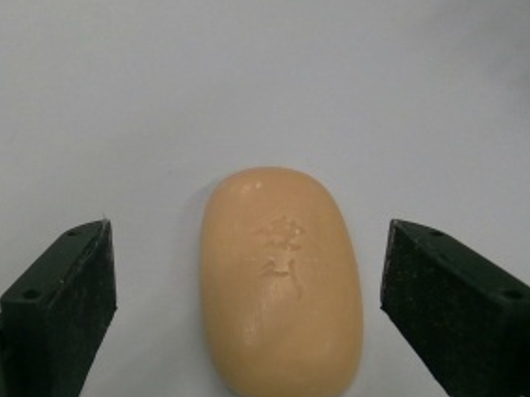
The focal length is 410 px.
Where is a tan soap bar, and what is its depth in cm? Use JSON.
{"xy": [281, 308], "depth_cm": 13.5}
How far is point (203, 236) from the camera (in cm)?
15.8
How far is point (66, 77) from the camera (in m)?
0.222
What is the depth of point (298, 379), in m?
0.130
